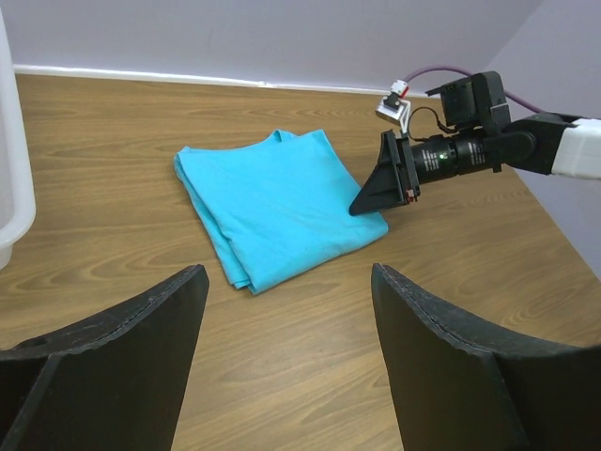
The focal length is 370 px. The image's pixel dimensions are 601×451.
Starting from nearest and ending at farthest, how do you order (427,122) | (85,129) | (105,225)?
(105,225), (85,129), (427,122)

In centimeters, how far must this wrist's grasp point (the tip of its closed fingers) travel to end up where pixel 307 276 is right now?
32.7

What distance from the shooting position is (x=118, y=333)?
8.1 cm

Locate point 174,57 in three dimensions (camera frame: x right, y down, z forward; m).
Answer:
(-0.202, -0.271, 0.570)

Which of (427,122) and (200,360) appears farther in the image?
(427,122)

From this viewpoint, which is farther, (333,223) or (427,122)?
(427,122)

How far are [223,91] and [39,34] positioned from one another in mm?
253

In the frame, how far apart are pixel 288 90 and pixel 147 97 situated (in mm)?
253

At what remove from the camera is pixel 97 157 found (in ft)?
1.500

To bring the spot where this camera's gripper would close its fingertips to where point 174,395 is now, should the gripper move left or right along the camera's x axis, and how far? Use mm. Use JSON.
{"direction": "left", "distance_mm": 35}

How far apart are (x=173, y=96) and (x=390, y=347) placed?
554mm

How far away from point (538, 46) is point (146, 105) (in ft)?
2.619

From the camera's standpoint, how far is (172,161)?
19.49 inches

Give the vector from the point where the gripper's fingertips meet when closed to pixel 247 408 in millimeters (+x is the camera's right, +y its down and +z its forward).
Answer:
(-50, 161, 215)

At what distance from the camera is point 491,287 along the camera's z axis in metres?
0.587

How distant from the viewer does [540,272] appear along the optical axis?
0.657 metres

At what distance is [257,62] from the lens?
635 mm

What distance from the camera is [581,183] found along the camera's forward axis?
736 mm

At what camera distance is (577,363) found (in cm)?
4.3

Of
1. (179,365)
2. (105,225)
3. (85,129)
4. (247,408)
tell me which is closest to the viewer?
(179,365)

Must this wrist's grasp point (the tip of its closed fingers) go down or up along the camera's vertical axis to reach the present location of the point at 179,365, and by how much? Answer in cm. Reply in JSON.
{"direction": "down", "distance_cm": 2.8}

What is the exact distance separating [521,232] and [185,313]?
0.738 meters

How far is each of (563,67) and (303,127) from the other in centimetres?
56.1

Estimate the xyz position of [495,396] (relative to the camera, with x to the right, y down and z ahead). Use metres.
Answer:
(0.030, 0.026, 0.057)

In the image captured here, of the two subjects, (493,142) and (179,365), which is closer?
(179,365)

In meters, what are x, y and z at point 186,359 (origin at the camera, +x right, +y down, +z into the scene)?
(-0.040, 0.044, 0.126)

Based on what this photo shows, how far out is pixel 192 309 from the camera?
13.3 cm
